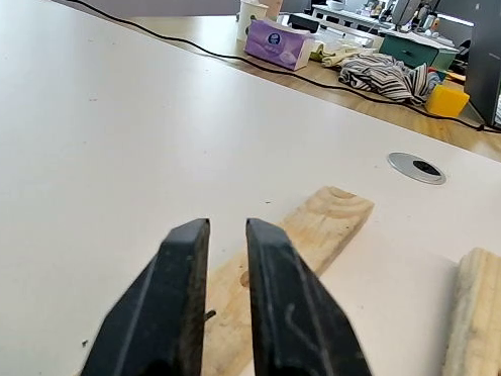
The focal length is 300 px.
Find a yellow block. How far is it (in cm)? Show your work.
Location: (445, 102)
Edge pixels: (443, 115), (450, 88)
Apparent size = √((450 - 443)² + (115 - 88)²) = 28 px
Actual size ≈ 4.8 cm
Depth = focal length · actual size / apparent size = 300 · 4.8 / 28 = 51.4 cm
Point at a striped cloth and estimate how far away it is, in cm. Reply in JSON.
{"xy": [378, 73], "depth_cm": 60.5}
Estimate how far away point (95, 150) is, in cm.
22.7
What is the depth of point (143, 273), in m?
0.068
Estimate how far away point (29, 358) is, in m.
0.112
